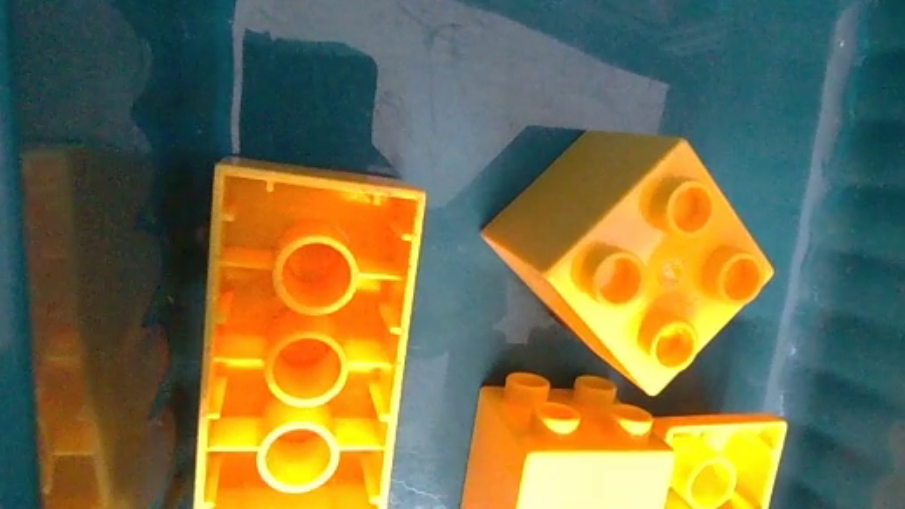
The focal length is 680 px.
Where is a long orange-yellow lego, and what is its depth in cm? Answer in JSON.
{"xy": [313, 248], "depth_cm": 11.2}
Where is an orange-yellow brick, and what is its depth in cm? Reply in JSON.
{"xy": [626, 239], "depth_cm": 10.8}
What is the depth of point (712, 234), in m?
0.113
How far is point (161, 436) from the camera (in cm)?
10.7
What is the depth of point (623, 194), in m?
0.107
